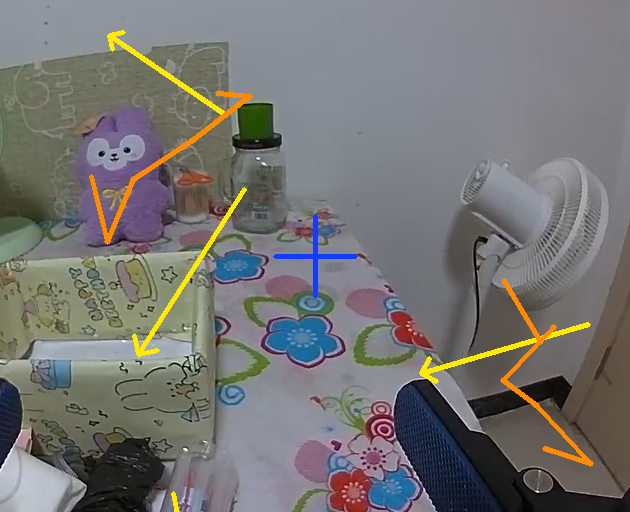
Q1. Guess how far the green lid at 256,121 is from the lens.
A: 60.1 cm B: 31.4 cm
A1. A

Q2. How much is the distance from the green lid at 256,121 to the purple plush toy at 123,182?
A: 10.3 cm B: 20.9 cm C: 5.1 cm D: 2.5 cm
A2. B

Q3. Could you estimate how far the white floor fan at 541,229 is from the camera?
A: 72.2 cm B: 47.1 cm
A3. A

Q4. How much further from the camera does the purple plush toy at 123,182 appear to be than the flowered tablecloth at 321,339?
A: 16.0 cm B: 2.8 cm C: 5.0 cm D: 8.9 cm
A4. A

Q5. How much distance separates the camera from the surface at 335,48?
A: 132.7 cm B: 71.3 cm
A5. B

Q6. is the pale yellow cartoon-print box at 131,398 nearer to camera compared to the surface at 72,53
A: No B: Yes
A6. B

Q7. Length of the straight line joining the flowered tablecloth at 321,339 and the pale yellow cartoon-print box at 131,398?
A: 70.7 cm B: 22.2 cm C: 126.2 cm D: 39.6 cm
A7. B

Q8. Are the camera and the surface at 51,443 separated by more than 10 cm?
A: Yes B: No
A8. A

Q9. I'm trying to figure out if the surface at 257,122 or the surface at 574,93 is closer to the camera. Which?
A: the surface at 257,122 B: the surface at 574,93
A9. A

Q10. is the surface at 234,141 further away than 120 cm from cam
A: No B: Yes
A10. A

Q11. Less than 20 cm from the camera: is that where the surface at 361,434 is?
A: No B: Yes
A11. A

